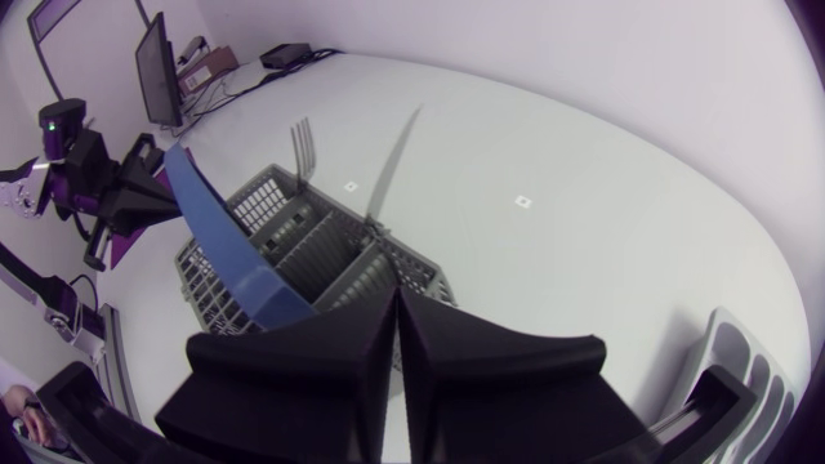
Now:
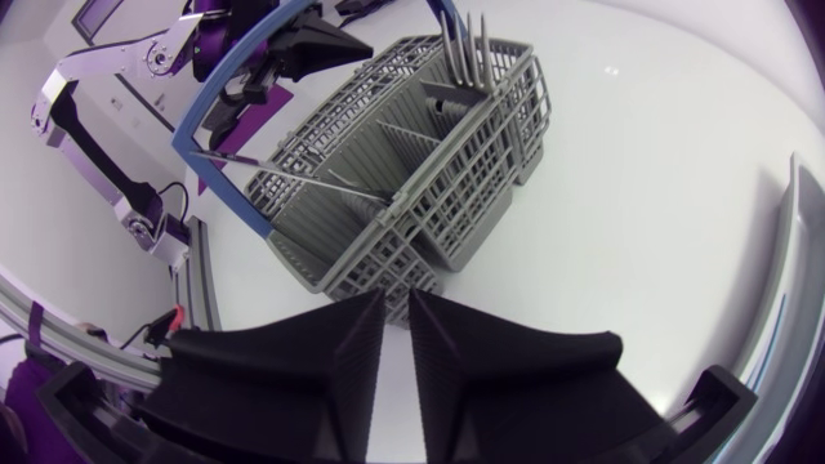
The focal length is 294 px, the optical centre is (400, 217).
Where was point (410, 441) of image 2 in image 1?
out of view
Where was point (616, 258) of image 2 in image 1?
hidden
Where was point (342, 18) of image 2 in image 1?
[263, 74]
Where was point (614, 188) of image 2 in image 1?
hidden
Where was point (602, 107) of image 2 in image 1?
[499, 259]
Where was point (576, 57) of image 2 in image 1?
[485, 181]
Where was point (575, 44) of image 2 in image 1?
[488, 159]
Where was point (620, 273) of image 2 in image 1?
hidden
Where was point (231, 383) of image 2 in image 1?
on the gripper
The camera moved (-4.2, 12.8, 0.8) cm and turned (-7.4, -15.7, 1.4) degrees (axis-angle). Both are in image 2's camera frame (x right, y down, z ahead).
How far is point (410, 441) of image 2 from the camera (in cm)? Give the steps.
Same point in image 1: out of view, so can't triangulate
Depth by eye: about 17.6 cm
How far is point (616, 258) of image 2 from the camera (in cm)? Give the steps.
Same point in image 1: hidden, so can't triangulate
Depth by eye: about 18.2 cm
